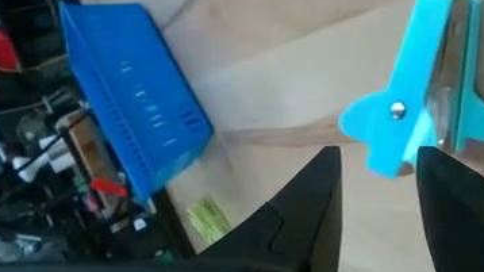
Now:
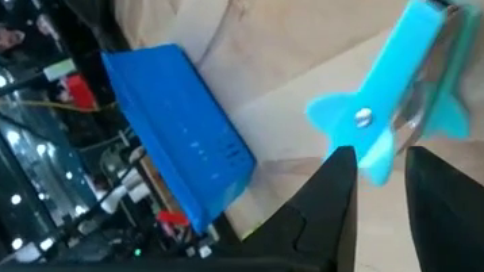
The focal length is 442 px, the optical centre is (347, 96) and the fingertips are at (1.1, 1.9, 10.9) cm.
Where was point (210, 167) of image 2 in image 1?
[164, 133]
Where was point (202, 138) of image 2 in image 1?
[159, 103]
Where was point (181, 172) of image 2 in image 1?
[139, 138]
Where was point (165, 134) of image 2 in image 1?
[122, 95]
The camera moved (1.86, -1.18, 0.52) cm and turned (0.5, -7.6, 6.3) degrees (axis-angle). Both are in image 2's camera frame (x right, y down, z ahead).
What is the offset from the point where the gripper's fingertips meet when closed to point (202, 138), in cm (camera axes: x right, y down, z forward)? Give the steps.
Match in image 1: (159, 103)
Lens distortion: small
Without the rotation = (159, 103) rotated by (-0.5, 7.6, -6.3) degrees = (227, 123)
Disparity in x = 227 - 202 = 25 px
Pixels from centre = 227 - 347 = -120 px
Depth = (focal length * move right - pixels from centre * move ahead) / disparity = (442 * 1.86 - (-120) * 0.52) / 25 = (822.12 - (-62.4)) / 25 = 884.52 / 25 = 35.4 cm
Right of the camera = (x - centre x) * depth / focal length = (202 - 347) * 35.4 / 442 = -11.6 cm
Down from the camera = (y - centre y) * depth / focal length = (138 - 96) * 35.4 / 442 = 3.4 cm
Offset = (right, down, depth) - fingertips = (-11.6, 3.4, 35.4) - (1.1, 1.9, 10.9) = (-12.7, 1.5, 24.5) cm
Is that point where the fingertips would close? no
